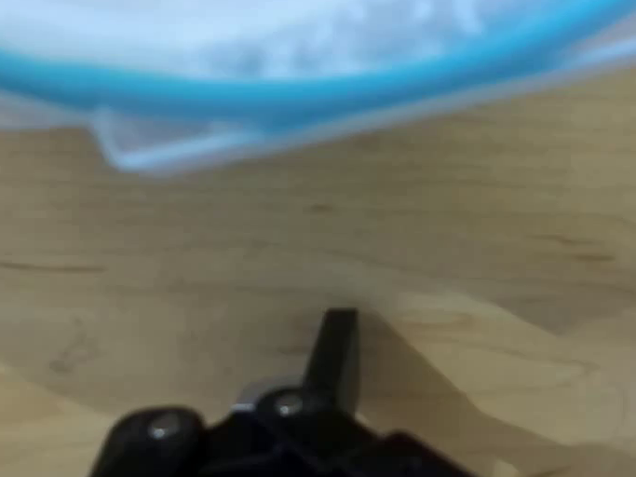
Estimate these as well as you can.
Measured from the camera, the spot at pixel [546, 422] sits behind the spot at pixel [331, 415] by 5.1 cm.
Measured from the camera, the spot at pixel [565, 209] sits behind the spot at pixel [156, 49] by 8.7 cm.
The direct distance between the spot at pixel [600, 185] and the spot at pixel [565, 209] works out to 1.0 cm.
The z-distance from the camera to the spot at pixel [135, 292] is 15.6 cm.
The actual distance between the spot at pixel [331, 415] and the spot at pixel [135, 292] is close to 6.2 cm.
